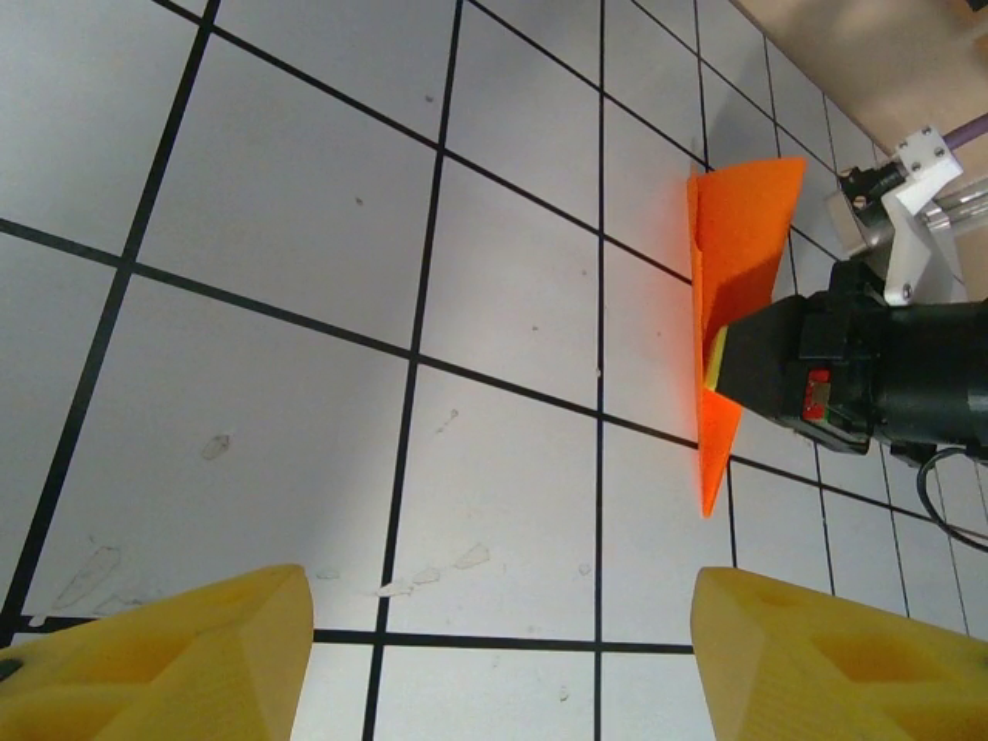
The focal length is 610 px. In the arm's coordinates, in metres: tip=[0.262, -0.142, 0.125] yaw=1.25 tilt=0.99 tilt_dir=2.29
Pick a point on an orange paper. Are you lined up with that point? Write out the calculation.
Orange paper: at (743, 204)
Where the gripper would land if lowered straight down: (260, 594)
Offset right in the image ≈ 0.233 m
Offset up in the image ≈ 0.212 m
Image right, in the arm's axes = (cos(yaw), sin(yaw)) = (cos(1.25), sin(1.25)) = (0.315, 0.949)
Image up, in the arm's axes = (-sin(yaw), cos(yaw)) = (-0.949, 0.315)
Move = offset right * image right + offset up * image up = 0.233 * (0.315, 0.949) + 0.212 * (-0.949, 0.315) = (-0.128, 0.288) m
New position = tip + move = (0.262, -0.142) + (-0.128, 0.288) = (0.134, 0.146) m
Length of the move = sqrt((-0.128)^2 + 0.288^2) = 0.315 m
Lined up (within 0.02 m)? 0.315 >= 0.02, so no
